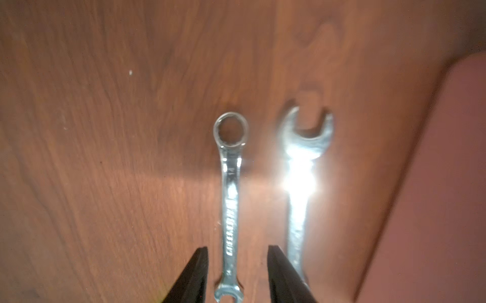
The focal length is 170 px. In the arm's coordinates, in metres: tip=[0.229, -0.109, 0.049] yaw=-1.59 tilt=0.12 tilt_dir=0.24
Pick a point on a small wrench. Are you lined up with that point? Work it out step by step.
Small wrench: at (230, 199)
Where the gripper would land: (242, 201)
Offset right in the image ≈ -0.009 m
Offset up in the image ≈ 0.004 m
Image right, in the arm's axes = (cos(yaw), sin(yaw)) = (cos(-1.59), sin(-1.59)) = (-0.019, -1.000)
Image up, in the arm's axes = (-sin(yaw), cos(yaw)) = (1.000, -0.019)
Move = offset right × image right + offset up × image up = -0.009 × (-0.019, -1.000) + 0.004 × (1.000, -0.019) = (0.004, 0.009) m
Goal = tip + move = (0.229, -0.109) + (0.004, 0.009) = (0.233, -0.100) m
Distance to move = √(0.004² + 0.009²) = 0.010 m
Lined up (within 0.02 m)? 0.010 < 0.02, so yes
